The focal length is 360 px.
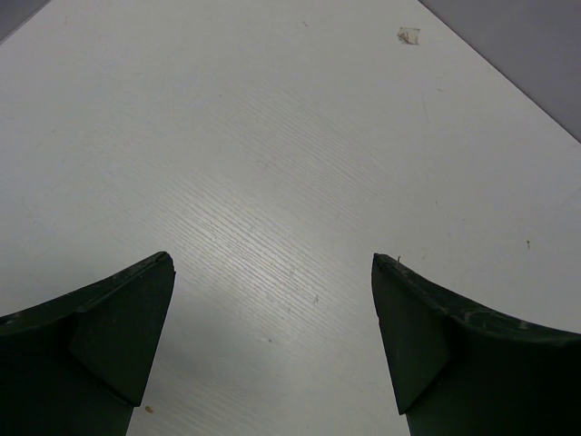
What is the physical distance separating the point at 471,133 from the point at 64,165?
39.9cm

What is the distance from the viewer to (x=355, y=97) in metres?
0.36

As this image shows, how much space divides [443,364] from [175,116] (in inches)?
11.11

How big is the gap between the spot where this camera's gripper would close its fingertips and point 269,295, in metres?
0.15

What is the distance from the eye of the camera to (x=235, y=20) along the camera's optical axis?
0.33 m

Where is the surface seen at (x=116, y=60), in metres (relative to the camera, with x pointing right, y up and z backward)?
(-0.140, 0.135, -0.295)

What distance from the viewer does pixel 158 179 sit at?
0.29m

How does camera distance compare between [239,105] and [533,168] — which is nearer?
[239,105]

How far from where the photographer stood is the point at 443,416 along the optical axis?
0.08 meters

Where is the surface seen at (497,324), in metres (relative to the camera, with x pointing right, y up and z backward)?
(0.045, -0.022, -0.075)

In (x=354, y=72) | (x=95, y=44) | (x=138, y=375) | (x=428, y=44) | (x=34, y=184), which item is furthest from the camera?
(x=428, y=44)

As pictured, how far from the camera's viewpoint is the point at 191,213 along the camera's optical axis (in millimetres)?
291

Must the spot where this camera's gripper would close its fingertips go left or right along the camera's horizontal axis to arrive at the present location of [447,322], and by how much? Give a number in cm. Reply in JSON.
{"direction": "right", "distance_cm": 4.3}

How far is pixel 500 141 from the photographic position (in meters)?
0.40

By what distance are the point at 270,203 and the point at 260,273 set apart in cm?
6.2

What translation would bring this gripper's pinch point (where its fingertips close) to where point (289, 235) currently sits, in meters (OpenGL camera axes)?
(0.010, 0.004, -0.162)

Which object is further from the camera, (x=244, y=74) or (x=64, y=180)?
(x=244, y=74)

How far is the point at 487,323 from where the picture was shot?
75 mm

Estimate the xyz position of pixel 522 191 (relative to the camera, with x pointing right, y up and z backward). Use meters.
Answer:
(0.271, 0.034, -0.400)

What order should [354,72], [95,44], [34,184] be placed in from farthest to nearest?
[354,72] → [95,44] → [34,184]

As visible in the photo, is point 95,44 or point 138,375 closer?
point 138,375

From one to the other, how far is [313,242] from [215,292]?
0.10m

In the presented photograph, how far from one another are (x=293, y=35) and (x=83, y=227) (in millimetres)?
260

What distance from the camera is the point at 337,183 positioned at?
0.33 meters

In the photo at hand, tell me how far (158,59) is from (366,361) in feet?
1.05

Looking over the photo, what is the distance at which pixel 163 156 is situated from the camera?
0.961ft

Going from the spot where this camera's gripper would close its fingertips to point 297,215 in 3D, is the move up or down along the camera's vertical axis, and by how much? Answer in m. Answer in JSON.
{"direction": "up", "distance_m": 0.022}
